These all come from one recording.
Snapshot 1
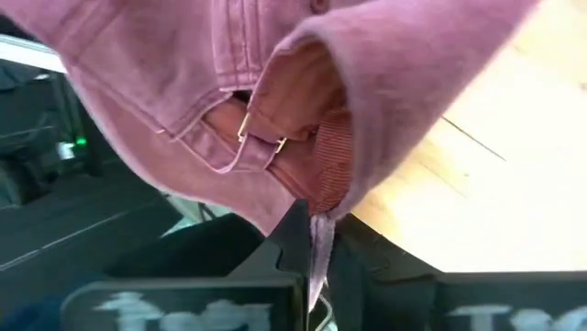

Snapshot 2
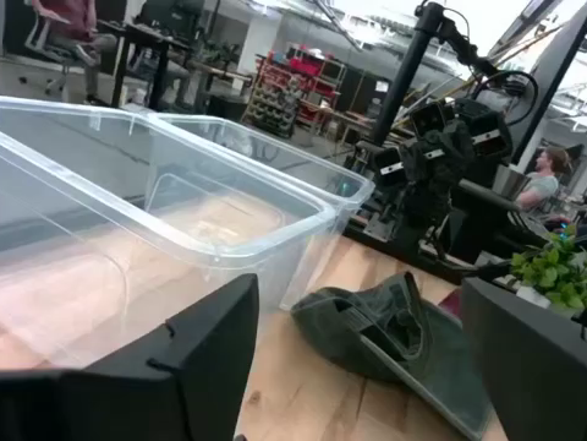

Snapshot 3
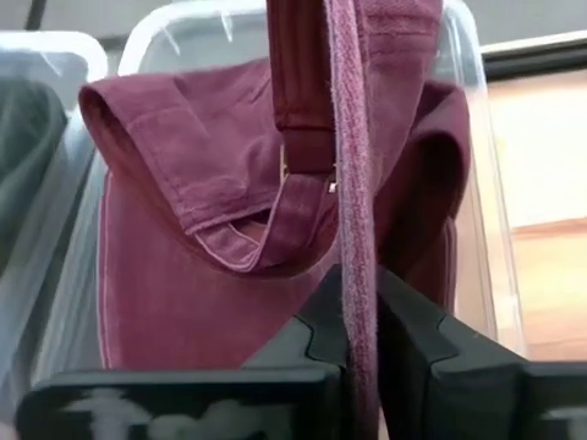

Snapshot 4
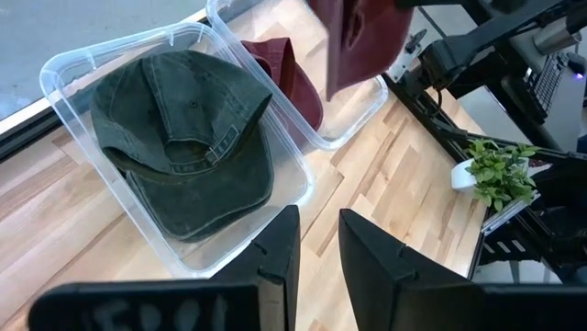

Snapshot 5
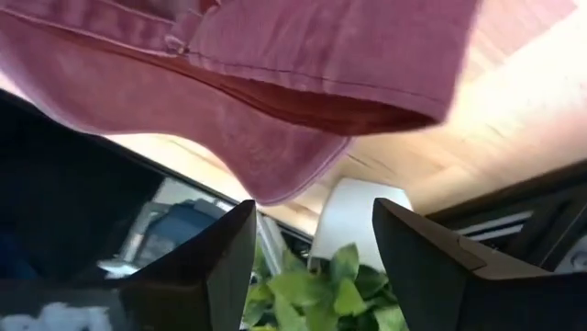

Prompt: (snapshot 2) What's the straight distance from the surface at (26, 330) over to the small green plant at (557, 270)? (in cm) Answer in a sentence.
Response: My estimate is 70.4 cm.

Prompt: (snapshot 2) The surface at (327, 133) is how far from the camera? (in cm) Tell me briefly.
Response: 483.5 cm.

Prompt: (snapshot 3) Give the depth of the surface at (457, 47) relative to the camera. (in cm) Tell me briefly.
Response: Approximately 19.4 cm.

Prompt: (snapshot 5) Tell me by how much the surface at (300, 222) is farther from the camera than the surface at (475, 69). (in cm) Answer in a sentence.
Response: It's 17.4 cm farther away.

